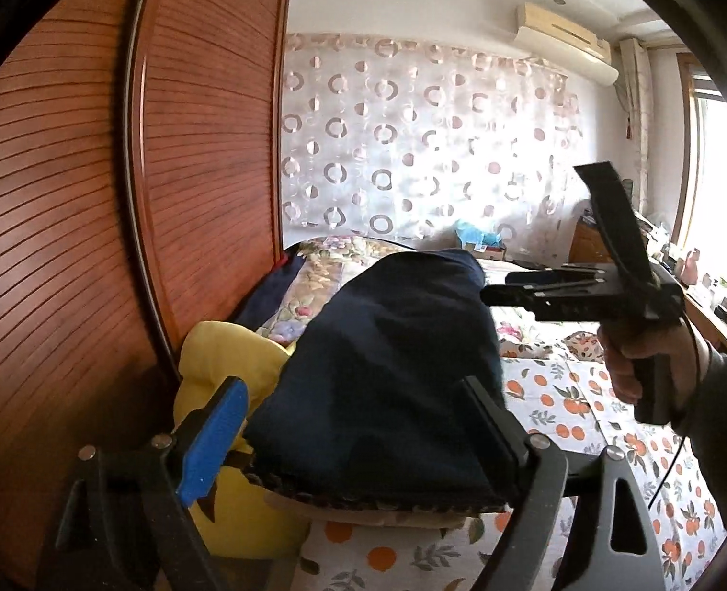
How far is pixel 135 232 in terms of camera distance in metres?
0.398

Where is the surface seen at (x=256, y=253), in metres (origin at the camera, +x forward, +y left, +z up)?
(0.946, 0.358, 0.144)

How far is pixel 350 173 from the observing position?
181.1 centimetres

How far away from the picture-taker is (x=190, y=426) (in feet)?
0.239

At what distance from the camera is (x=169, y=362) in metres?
0.523

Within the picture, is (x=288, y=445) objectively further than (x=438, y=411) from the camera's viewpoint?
No

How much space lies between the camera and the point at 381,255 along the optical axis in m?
1.260

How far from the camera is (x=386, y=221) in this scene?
193.9cm

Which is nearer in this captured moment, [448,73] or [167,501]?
[167,501]

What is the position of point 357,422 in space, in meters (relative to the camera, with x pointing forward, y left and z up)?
(0.152, 0.003, -0.069)

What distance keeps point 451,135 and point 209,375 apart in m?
1.887

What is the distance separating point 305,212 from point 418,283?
72.03 inches

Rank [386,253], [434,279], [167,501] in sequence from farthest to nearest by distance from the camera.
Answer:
[386,253] > [434,279] > [167,501]

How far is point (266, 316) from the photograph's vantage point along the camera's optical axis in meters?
0.752

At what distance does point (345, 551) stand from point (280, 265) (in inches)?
40.69

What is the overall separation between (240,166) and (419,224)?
1.401 metres

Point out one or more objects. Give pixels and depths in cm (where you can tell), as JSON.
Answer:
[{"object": "orange-print white bedsheet", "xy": [597, 414]}, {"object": "dark navy folded garment", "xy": [387, 366], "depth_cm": 18.1}, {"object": "yellow cushion", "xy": [224, 356], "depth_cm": 36.4}]

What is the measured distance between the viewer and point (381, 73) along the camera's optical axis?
4.872 feet
